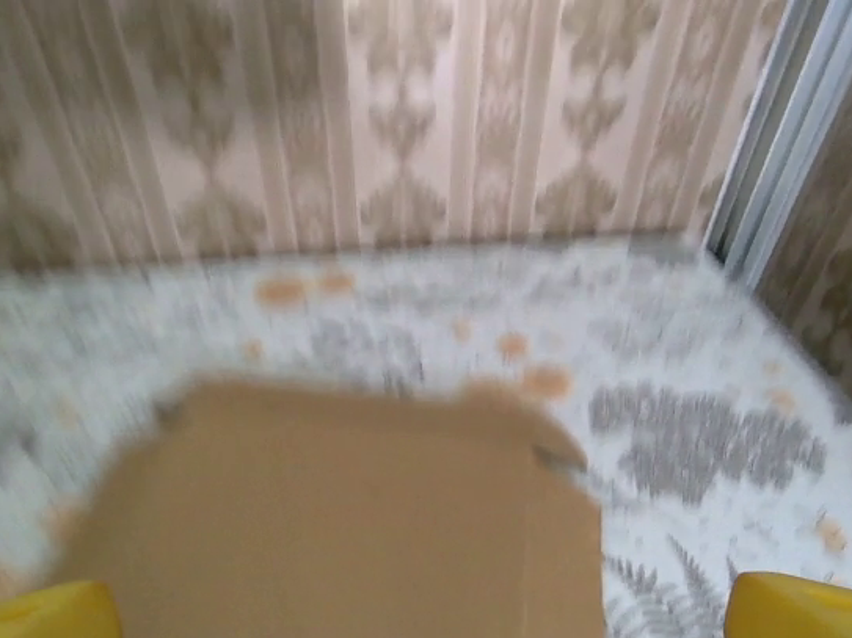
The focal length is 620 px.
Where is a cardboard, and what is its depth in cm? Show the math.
Position in the image: (345, 572)
Endpoints: (61, 566), (600, 566)
Size in pixels = 600 − 61 = 539 px
Physical size ≈ 25.5 cm
Distance from the camera = focal length × physical size ÷ size in pixels = 620 × 25.5 ÷ 539 = 29.3 cm
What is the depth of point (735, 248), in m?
0.506
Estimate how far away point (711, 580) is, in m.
0.284
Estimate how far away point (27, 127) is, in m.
0.407
